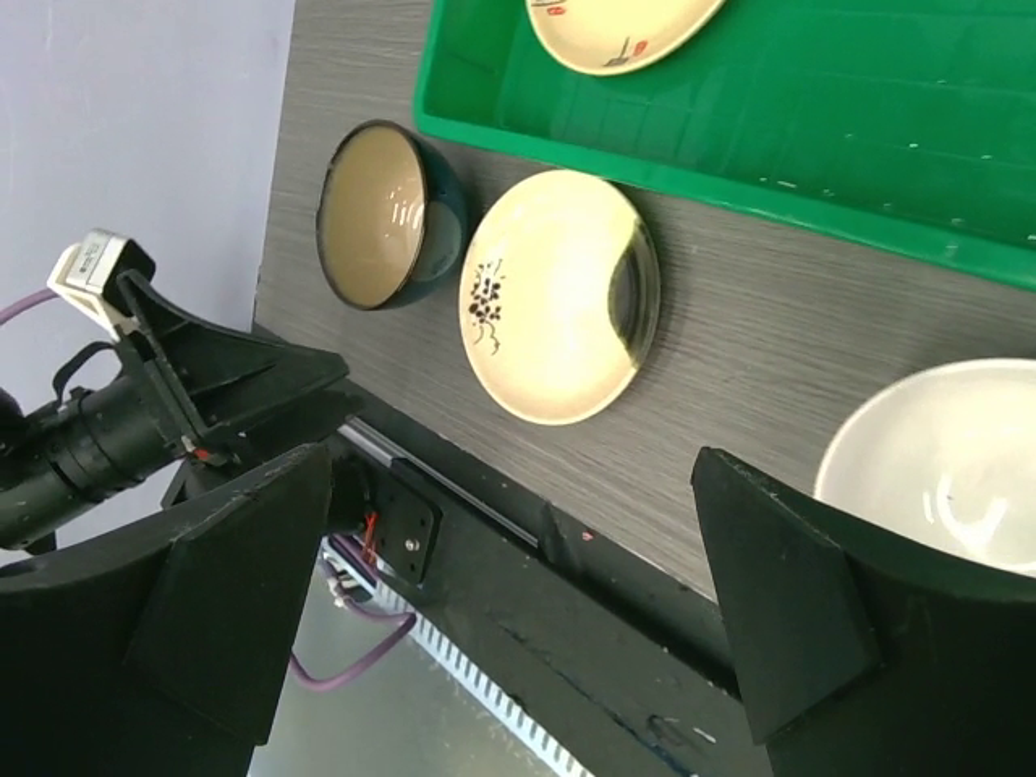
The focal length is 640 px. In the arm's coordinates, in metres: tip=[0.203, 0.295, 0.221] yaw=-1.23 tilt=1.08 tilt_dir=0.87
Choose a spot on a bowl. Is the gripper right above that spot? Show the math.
Bowl: pixel (394, 233)
Going straight down, the gripper lands at: (810, 425)
Gap right in the image ~ -0.239 m
Gap up in the image ~ 0.116 m
Image right, in the arm's axes = (cos(yaw), sin(yaw)) = (cos(-1.23), sin(-1.23)) = (0.334, -0.942)
Image up, in the arm's axes = (-sin(yaw), cos(yaw)) = (0.942, 0.334)
Move = gap right * image right + gap up * image up = -0.239 * (0.334, -0.942) + 0.116 * (0.942, 0.334) = (0.029, 0.264) m
New position = tip + move = (0.203, 0.295) + (0.029, 0.264) = (0.232, 0.559) m
Distance to move = sqrt(0.029**2 + 0.264**2) = 0.266 m
Lined up (within 0.02 m)? 0.266 >= 0.02, so no
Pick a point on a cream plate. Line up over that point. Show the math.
Cream plate: pixel (559, 282)
Going straight down, the gripper lands at: (810, 425)
Gap right in the image ~ -0.148 m
Gap up in the image ~ 0.081 m
Image right, in the arm's axes = (cos(yaw), sin(yaw)) = (cos(-1.23), sin(-1.23)) = (0.334, -0.942)
Image up, in the arm's axes = (-sin(yaw), cos(yaw)) = (0.942, 0.334)
Move = gap right * image right + gap up * image up = -0.148 * (0.334, -0.942) + 0.081 * (0.942, 0.334) = (0.027, 0.166) m
New position = tip + move = (0.203, 0.295) + (0.027, 0.166) = (0.230, 0.461) m
Distance to move = sqrt(0.027**2 + 0.166**2) = 0.168 m
Lined up already (within 0.02 m)? 0.168 >= 0.02, so no
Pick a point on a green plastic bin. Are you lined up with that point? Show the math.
Green plastic bin: pixel (871, 122)
Going straight down, the gripper lands at: (810, 425)
Gap right in the image ~ 0.028 m
Gap up in the image ~ 0.135 m
Image right, in the arm's axes = (cos(yaw), sin(yaw)) = (cos(-1.23), sin(-1.23)) = (0.334, -0.942)
Image up, in the arm's axes = (-sin(yaw), cos(yaw)) = (0.942, 0.334)
Move = gap right * image right + gap up * image up = 0.028 * (0.334, -0.942) + 0.135 * (0.942, 0.334) = (0.137, 0.019) m
New position = tip + move = (0.203, 0.295) + (0.137, 0.019) = (0.340, 0.314) m
Distance to move = sqrt(0.137**2 + 0.019**2) = 0.138 m
Lined up (within 0.02 m)? 0.138 >= 0.02, so no
